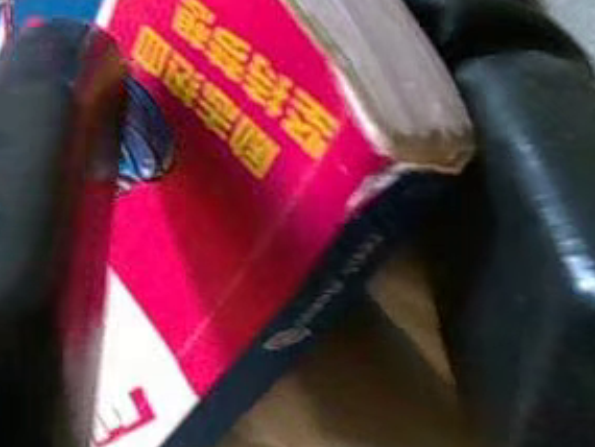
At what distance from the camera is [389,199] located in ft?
0.235

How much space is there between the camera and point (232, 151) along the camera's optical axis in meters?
0.087

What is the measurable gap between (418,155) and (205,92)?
3.0cm

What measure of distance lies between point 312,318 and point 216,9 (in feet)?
0.112

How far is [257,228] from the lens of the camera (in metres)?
0.086

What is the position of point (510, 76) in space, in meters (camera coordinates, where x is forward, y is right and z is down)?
(0.072, 0.018, -0.013)

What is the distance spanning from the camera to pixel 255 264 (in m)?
0.088

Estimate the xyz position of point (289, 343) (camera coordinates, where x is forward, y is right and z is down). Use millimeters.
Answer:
(94, -1, 13)

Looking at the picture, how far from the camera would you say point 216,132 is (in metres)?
0.089

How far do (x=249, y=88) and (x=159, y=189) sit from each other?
0.077 ft

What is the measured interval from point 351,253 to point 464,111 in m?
0.017

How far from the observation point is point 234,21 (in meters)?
0.082

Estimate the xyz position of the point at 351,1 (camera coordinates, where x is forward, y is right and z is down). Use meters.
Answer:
(0.073, 0.005, -0.020)

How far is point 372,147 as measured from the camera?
0.225 ft

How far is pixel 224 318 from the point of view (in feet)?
0.312

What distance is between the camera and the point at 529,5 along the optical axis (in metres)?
0.079
